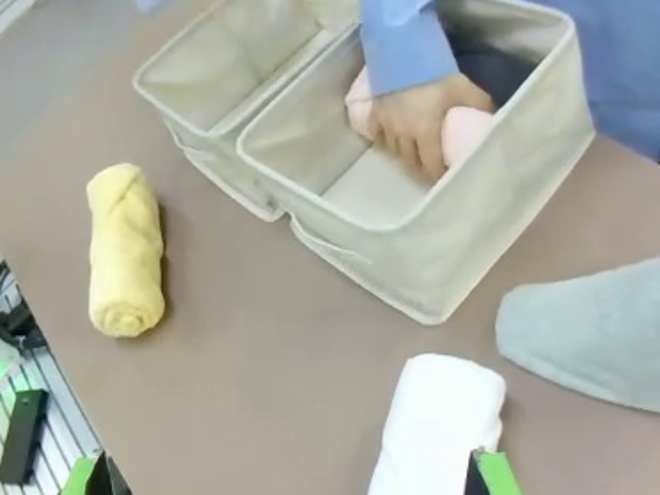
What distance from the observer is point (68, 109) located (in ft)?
3.431

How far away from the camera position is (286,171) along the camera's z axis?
2.213ft

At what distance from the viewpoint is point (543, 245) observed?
0.586m

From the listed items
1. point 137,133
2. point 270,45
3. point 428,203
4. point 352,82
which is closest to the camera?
point 428,203

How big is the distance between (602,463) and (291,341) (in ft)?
1.036

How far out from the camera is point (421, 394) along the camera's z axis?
0.476 metres

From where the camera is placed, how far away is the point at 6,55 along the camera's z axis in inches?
143.80

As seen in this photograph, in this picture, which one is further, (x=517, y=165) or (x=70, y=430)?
(x=70, y=430)

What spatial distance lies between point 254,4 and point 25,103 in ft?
9.361

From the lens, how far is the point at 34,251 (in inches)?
34.06

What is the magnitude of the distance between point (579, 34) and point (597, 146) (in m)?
0.120

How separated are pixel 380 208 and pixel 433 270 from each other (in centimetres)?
14.8

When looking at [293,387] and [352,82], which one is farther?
[352,82]

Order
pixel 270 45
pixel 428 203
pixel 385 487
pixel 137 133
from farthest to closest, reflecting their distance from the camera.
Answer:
pixel 137 133, pixel 270 45, pixel 428 203, pixel 385 487

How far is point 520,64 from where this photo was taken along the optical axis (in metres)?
0.616

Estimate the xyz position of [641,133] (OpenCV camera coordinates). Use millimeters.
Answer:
(358, -134, 676)

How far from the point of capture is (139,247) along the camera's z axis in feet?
2.291

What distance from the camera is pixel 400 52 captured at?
57.3 centimetres

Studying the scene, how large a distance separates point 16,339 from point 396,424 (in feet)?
2.496

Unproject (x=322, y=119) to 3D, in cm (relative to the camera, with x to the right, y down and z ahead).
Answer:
(-0.7, -13.6, 67.6)

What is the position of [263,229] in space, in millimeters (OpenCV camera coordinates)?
(-75, -20, 723)

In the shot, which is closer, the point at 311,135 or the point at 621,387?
the point at 621,387

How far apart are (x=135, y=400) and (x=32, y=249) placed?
0.347 m
